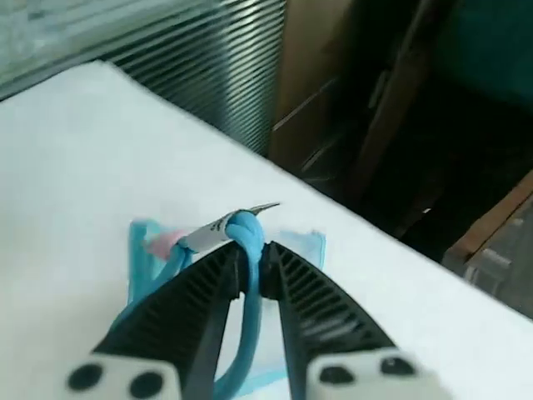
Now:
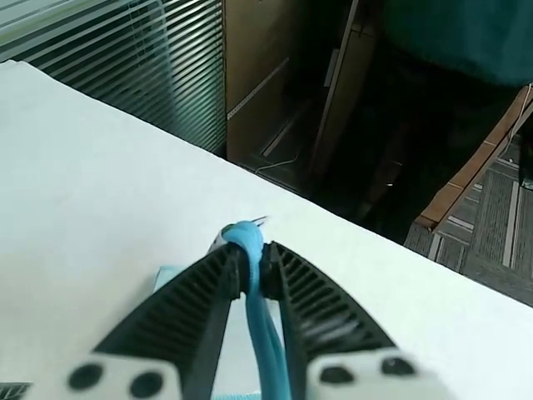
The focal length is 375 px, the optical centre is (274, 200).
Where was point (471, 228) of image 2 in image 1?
[508, 263]
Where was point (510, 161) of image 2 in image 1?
out of view
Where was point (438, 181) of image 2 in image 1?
[479, 211]
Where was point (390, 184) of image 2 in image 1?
[426, 210]
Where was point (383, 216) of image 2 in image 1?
[418, 241]
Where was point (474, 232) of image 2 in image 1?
[511, 267]
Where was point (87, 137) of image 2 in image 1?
[156, 136]
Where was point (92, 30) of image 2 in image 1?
[163, 39]
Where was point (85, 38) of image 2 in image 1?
[155, 46]
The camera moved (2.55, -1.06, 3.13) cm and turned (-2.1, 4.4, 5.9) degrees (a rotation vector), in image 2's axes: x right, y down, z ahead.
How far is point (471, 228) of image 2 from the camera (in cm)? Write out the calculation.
Match in image 1: (508, 263)
Lens distortion: small
Corrected for the turn = (508, 263) rotated by (2.1, -4.4, -5.9) degrees = (473, 225)
Shift in y = 225 - 228 = -3 px, too small to triangulate
Depth by eye ≈ 164.2 cm
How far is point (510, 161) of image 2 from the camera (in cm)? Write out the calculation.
Match in image 1: out of view, so can't triangulate
Depth by eye ≈ 199.3 cm
